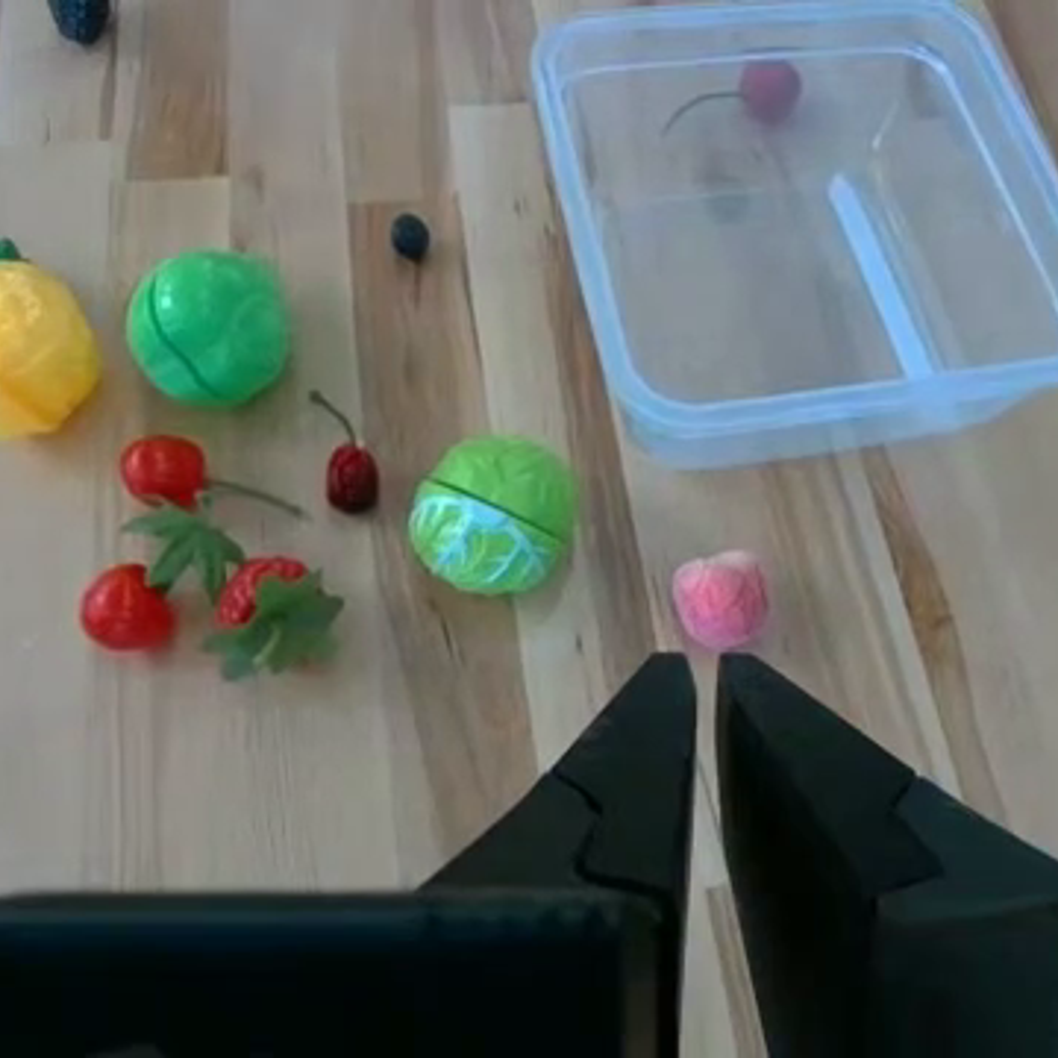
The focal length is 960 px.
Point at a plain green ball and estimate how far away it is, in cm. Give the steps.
Position in the image: (210, 321)
Endpoints: (208, 251), (208, 404)
Size in the image = 404 - 251 = 153 px
Real size: about 4.9 cm
Distance from the camera = focal length * real size / size in the image = 960 * 4.9 / 153 = 30.7 cm
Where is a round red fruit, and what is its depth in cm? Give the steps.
Position in the image: (127, 615)
Endpoints: (100, 578), (148, 647)
Size in the image = sqrt((148 - 100)^2 + (647 - 578)^2) = 84 px
Real size: about 2.5 cm
Distance from the camera = focal length * real size / size in the image = 960 * 2.5 / 84 = 28.6 cm
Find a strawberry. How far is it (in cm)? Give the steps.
Position in the image: (277, 612)
Endpoints: (261, 671), (290, 561)
Size in the image = sqrt((290 - 261)^2 + (671 - 561)^2) = 114 px
Real size: about 3.4 cm
Distance from the camera = focal length * real size / size in the image = 960 * 3.4 / 114 = 28.6 cm
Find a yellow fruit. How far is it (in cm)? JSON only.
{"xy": [10, 342], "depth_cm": 28.9}
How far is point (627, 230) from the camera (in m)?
0.381
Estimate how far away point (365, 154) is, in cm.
38.0
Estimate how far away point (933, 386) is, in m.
0.299
